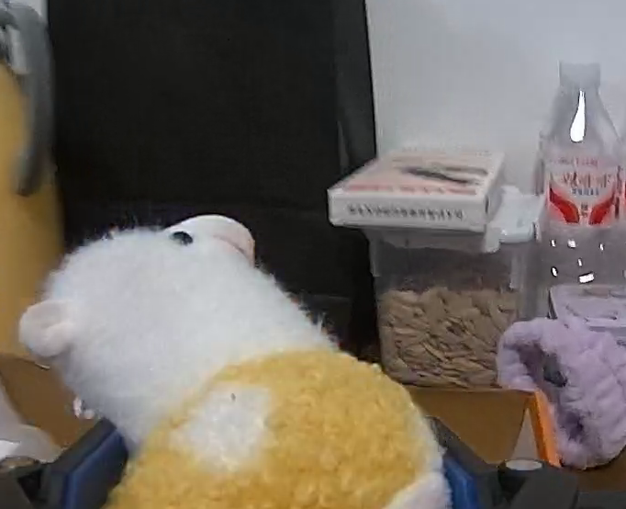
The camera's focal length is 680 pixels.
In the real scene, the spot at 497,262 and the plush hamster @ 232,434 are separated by 357mm, point to point.
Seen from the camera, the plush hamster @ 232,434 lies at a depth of 105mm.
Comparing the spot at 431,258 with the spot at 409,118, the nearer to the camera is the spot at 431,258.
